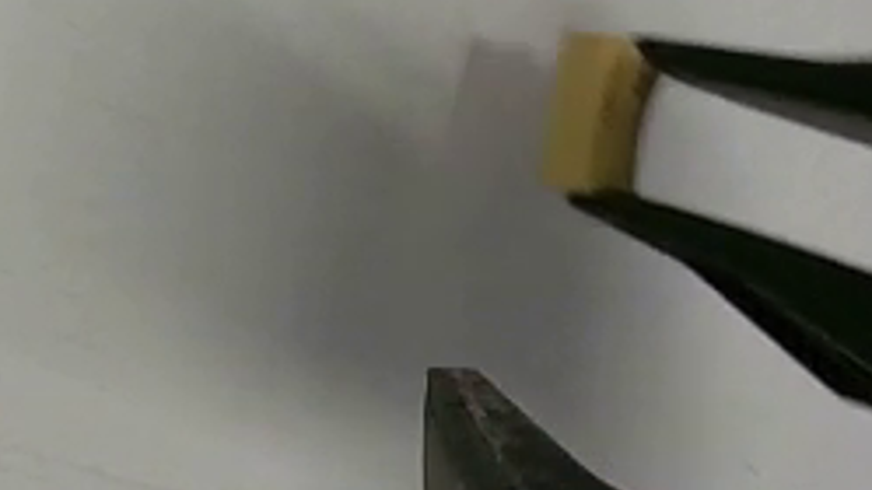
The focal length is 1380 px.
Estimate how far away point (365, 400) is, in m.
0.307
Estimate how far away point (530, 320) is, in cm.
34.5
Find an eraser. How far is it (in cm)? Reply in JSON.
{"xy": [593, 113], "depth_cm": 27.6}
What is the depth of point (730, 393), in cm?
44.1
